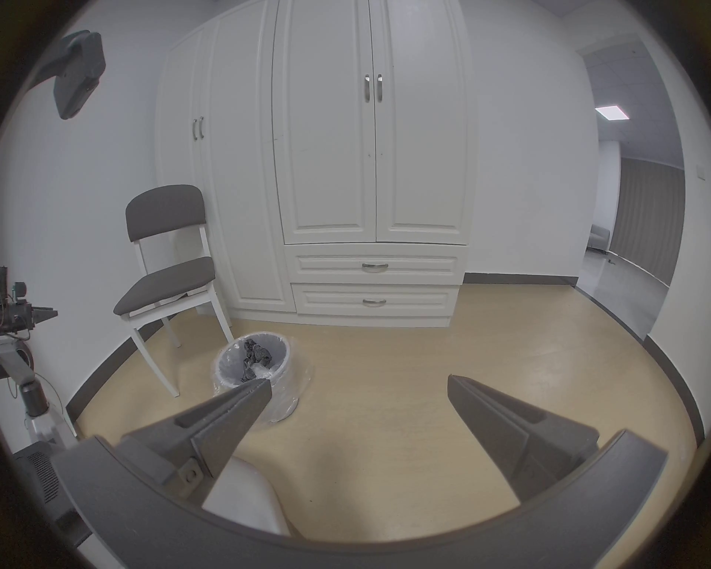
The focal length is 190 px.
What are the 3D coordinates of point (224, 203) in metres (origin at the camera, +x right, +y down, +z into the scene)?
(-0.597, -0.377, 0.735)

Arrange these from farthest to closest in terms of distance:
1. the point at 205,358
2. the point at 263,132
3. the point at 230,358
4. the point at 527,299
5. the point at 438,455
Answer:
the point at 527,299 → the point at 205,358 → the point at 263,132 → the point at 230,358 → the point at 438,455

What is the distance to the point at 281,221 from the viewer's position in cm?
76.1

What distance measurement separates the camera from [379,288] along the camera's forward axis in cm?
85.7

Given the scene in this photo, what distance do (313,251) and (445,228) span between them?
55.7 centimetres

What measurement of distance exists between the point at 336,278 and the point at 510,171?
1380 mm

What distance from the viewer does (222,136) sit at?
596mm

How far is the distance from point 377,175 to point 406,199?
139 millimetres

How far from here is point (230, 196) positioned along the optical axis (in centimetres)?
72.0

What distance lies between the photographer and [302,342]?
892 millimetres

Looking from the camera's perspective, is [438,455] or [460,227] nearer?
[438,455]

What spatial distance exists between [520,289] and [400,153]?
1.455 meters

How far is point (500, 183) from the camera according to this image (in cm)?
102.0

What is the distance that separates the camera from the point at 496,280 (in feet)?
4.440

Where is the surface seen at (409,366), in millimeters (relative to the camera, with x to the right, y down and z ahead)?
(224, 334, 744)

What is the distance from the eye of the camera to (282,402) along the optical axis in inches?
20.46

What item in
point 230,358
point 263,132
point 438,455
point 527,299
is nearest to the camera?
point 438,455

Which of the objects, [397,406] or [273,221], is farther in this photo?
[273,221]

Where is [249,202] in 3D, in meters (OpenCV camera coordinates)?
(-0.461, -0.361, 0.731)

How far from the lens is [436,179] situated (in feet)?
2.084

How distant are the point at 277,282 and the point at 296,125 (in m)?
0.690

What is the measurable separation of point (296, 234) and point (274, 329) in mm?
528

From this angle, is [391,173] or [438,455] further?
[391,173]
